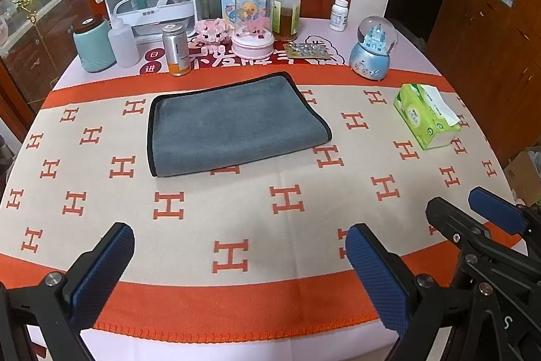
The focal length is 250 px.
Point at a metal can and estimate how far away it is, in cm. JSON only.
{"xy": [175, 40], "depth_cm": 48.4}
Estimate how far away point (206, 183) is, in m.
0.385
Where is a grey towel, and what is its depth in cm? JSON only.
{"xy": [255, 119], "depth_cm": 44.6}
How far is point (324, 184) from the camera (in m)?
0.379
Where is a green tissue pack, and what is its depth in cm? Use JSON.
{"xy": [431, 121], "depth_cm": 38.0}
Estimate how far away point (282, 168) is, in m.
0.398
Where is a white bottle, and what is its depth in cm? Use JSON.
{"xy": [340, 9], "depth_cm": 63.2}
